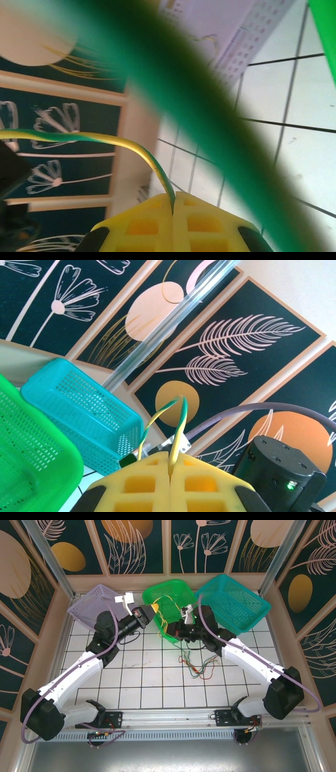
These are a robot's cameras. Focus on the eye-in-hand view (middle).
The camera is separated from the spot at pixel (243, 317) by 727 millimetres.
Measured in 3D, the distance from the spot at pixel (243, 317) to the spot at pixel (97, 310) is 486 millimetres.
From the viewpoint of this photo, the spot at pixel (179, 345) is 813 millimetres away.
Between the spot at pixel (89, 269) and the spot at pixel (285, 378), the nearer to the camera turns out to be the spot at pixel (89, 269).
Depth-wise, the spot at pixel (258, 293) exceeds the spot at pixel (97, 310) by 123 millimetres.
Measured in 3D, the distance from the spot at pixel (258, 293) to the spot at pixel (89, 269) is 551 millimetres.
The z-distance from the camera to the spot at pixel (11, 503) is 366 millimetres.
